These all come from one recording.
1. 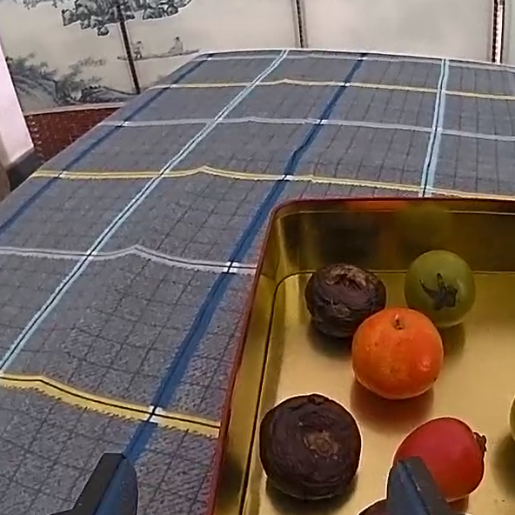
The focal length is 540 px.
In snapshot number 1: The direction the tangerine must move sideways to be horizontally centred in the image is left.
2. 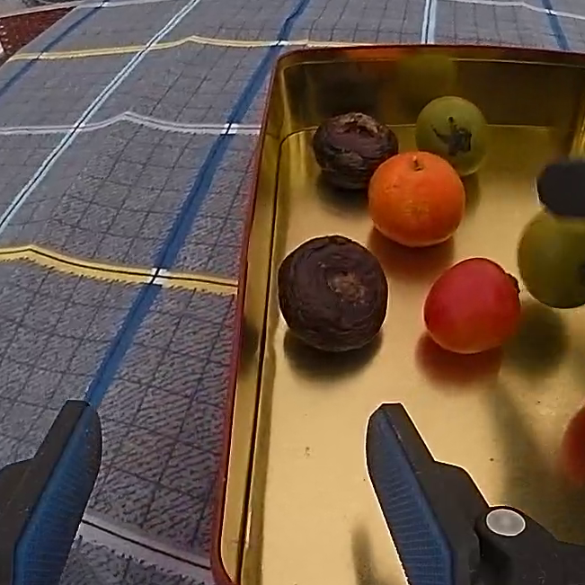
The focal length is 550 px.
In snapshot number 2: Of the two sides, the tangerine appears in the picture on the right.
